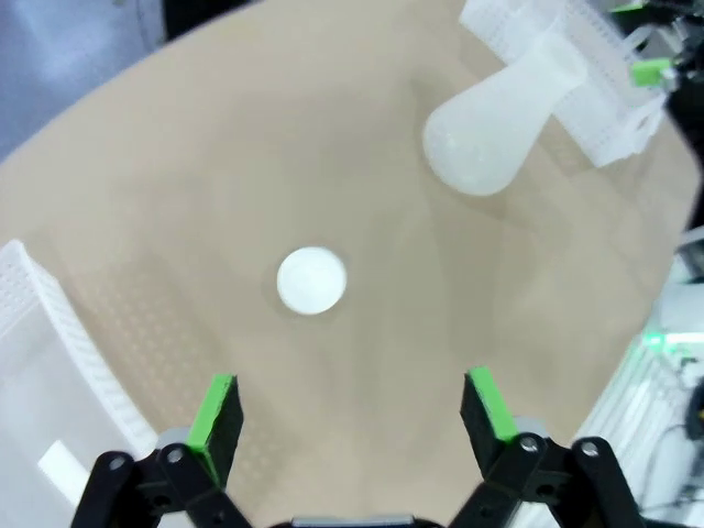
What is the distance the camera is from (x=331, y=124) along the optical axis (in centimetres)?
36.0

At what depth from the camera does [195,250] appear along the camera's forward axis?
0.307m

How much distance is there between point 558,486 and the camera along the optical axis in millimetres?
86

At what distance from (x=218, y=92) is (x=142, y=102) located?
0.076m

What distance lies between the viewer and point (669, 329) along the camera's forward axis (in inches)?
22.36

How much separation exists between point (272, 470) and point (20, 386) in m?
0.229

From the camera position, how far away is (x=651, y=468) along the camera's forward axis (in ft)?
1.739

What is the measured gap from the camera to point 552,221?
399 millimetres

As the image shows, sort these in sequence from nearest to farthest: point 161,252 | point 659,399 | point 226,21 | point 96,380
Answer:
point 96,380, point 161,252, point 226,21, point 659,399

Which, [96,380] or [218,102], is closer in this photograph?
[96,380]

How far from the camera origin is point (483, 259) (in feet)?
1.204

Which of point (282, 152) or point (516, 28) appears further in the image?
point (516, 28)

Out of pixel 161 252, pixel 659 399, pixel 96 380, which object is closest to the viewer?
pixel 96 380

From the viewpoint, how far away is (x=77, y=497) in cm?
23.6

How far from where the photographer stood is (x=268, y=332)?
1.009 feet

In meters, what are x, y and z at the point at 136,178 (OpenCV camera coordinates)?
(-0.186, -0.081, 0.307)

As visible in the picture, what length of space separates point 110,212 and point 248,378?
183 millimetres

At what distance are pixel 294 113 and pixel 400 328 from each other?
220 mm

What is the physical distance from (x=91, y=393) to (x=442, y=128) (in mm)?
384

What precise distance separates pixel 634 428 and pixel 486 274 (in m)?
0.489

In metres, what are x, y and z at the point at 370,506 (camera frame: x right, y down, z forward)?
(0.016, 0.197, 0.294)

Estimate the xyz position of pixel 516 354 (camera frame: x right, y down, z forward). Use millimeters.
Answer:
(159, 80, 355)

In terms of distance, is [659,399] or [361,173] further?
[659,399]
